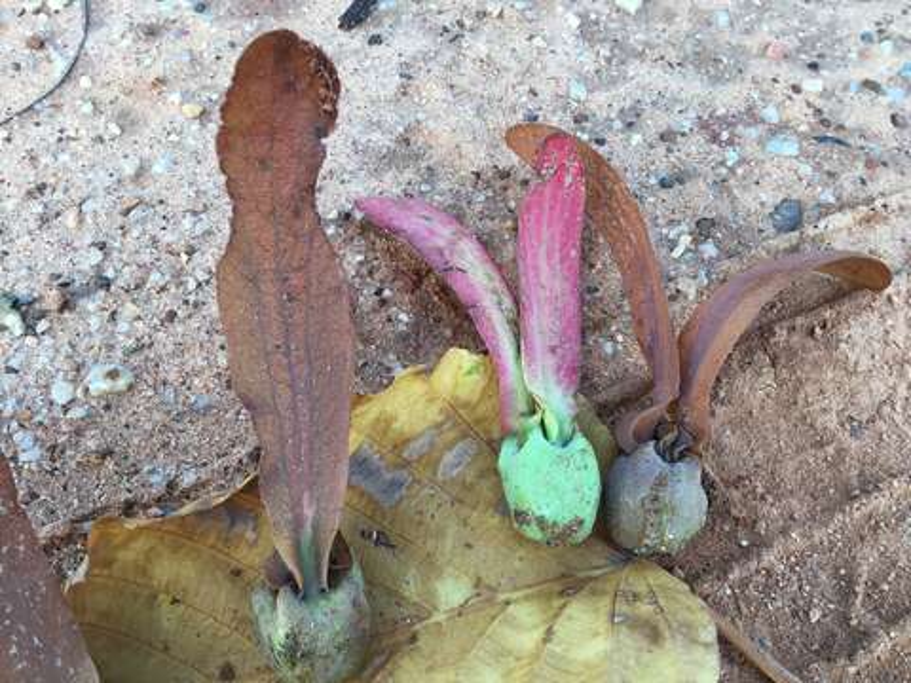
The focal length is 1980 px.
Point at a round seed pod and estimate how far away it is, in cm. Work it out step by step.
Location: (551, 486)
Edge pixels: (526, 433), (577, 543)
Size in pixels = sqrt((577 - 526)^2 + (543 - 433)^2) = 121 px
Real size: about 2.9 cm
Distance from the camera = focal length * real size / size in pixels = 1980 * 2.9 / 121 = 47.5 cm
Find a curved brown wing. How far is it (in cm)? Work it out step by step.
Location: (743, 313)
Edge pixels: (680, 387), (843, 251)
Size in pixels = sqrt((843 - 680)^2 + (387 - 251)^2) = 212 px
Real size: about 5.4 cm
Distance from the camera = focal length * real size / size in pixels = 1980 * 5.4 / 212 = 50.4 cm
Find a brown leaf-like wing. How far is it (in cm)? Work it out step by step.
Location: (287, 293)
Edge pixels: (268, 35), (310, 592)
Size in pixels = sqrt((310 - 268)^2 + (592 - 35)^2) = 559 px
Real size: about 11.9 cm
Distance from the camera = focal length * real size / size in pixels = 1980 * 11.9 / 559 = 42.2 cm
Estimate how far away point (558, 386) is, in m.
0.49
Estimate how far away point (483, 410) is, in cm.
50.6
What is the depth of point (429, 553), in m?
0.49
